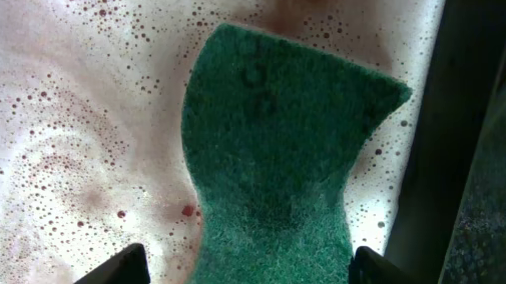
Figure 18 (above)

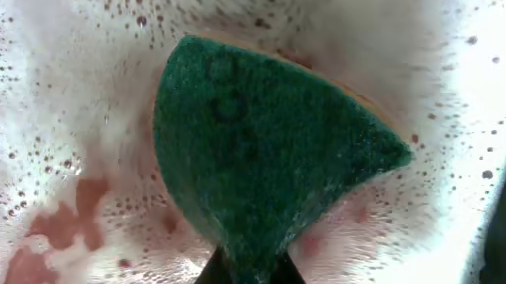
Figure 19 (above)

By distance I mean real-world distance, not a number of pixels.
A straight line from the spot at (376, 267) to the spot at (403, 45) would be 68 mm long.
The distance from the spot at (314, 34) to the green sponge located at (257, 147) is 36 mm.
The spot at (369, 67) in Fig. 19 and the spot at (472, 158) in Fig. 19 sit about 40 mm from each other.
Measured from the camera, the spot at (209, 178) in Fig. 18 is 109 mm away.
